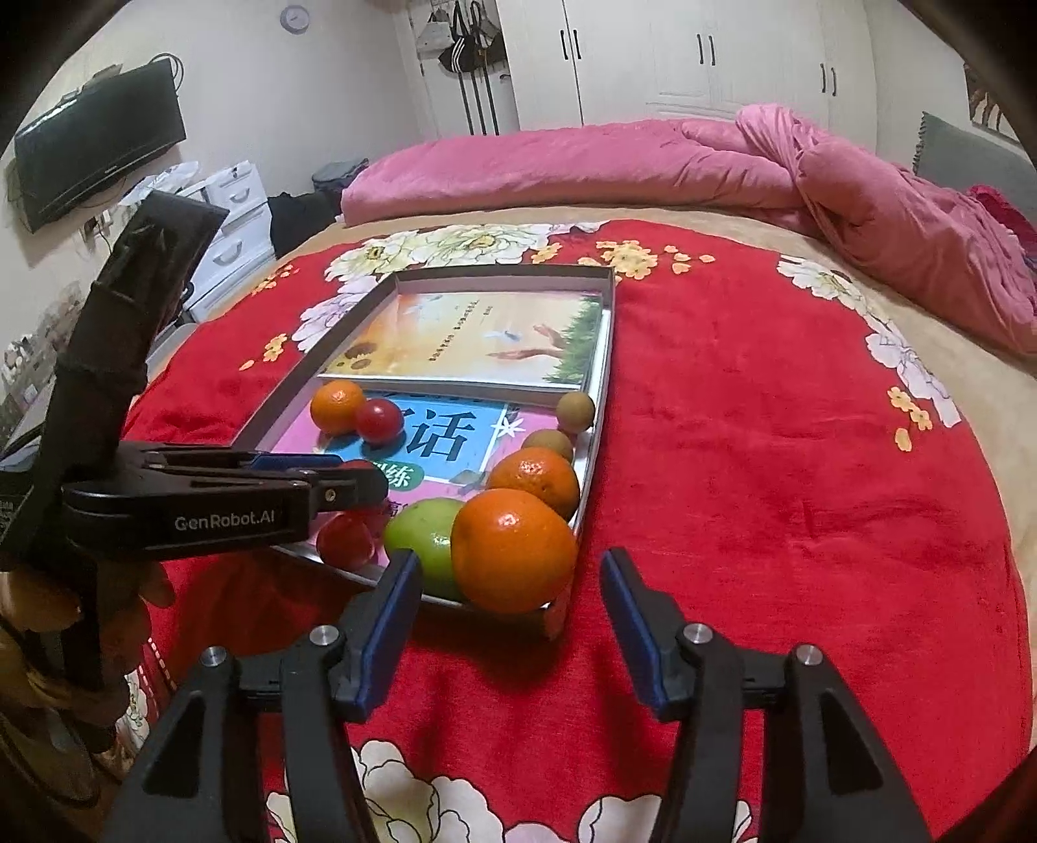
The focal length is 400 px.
Compare the depth of the orange at (512, 548) and the red flowered blanket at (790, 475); which is closer to the camera?
Options: the orange | the red flowered blanket
-> the orange
Planning a pinch grasp on the orange at (512, 548): how wide is it?
Options: 4.0 centimetres | 6.9 centimetres
-> 4.0 centimetres
